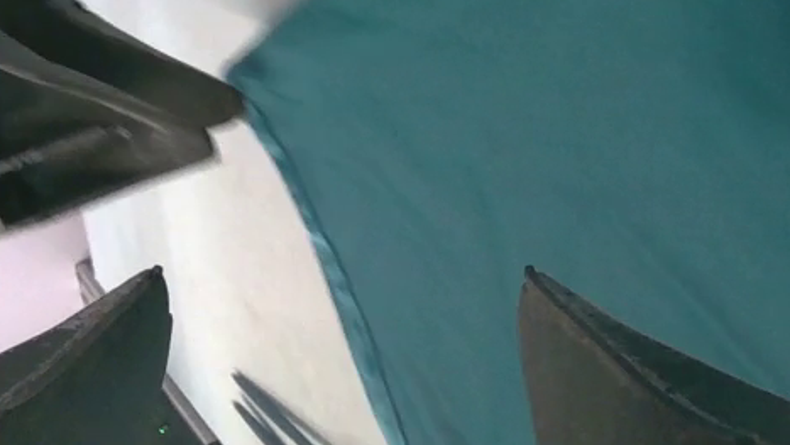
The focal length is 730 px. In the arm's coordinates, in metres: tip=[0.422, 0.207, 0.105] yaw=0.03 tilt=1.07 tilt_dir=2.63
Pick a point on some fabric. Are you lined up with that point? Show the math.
Fabric: at (560, 92)
Where the gripper would land, going straight down: (620, 189)
Offset right in the image ~ -0.023 m
Offset up in the image ~ 0.022 m
Image right, in the arm's axes = (cos(yaw), sin(yaw)) = (cos(0.03), sin(0.03)) = (1.000, 0.030)
Image up, in the arm's axes = (-sin(yaw), cos(yaw)) = (-0.030, 1.000)
Move = offset right * image right + offset up * image up = -0.023 * (1.000, 0.030) + 0.022 * (-0.030, 1.000) = (-0.024, 0.021) m
Target = tip + move = (0.422, 0.207) + (-0.024, 0.021) = (0.398, 0.228) m
Distance to move = sqrt((-0.024)**2 + 0.021**2) = 0.032 m
Lined up (within 0.02 m)? 0.032 >= 0.02, so no
